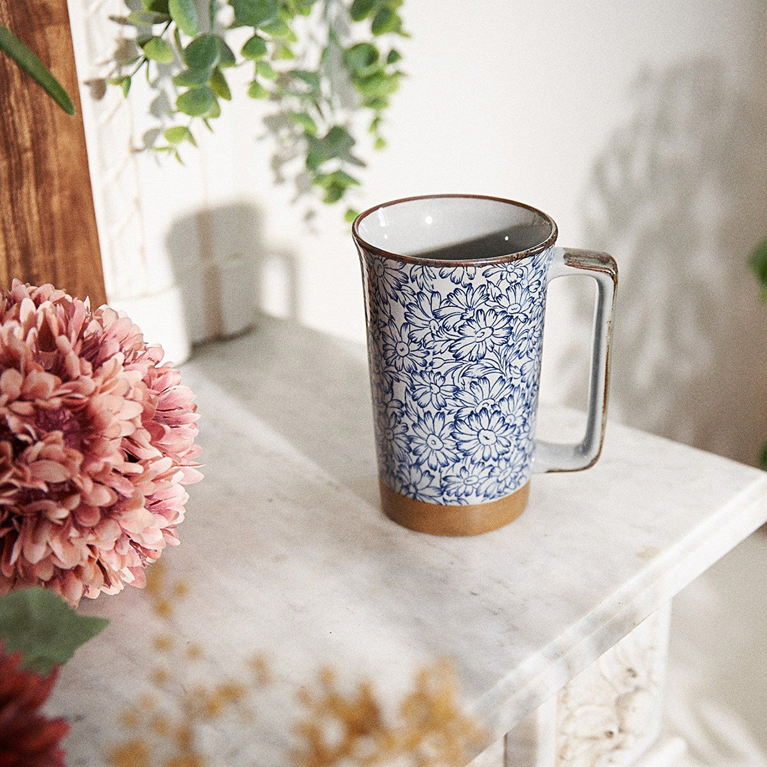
Decide: the brown glazed rim or the tan unglazed base at (453, 515), larger in actual size.
Options: the tan unglazed base | the brown glazed rim
-> the brown glazed rim
how long the blue floral daisy mug at (467, 356) in real life
Options: 14.5cm | 31.4cm | 67.6cm
-> 14.5cm
Measure the width of the blue floral daisy mug at (467, 356) from the image.
Options: 1.1cm | 4.9cm | 10.3cm | 2.4cm
-> 10.3cm
Whats the length of the mug handle
Options: 20.7cm | 43.3cm | 9.9cm | 4.7cm
-> 9.9cm
Need depth of the brown glazed rim from the camera.
Options: 32.8cm | 53.1cm
-> 53.1cm
How far away from the viewer does the mug handle sit?
Options: 124.1cm | 58.3cm | 27.4cm
-> 58.3cm
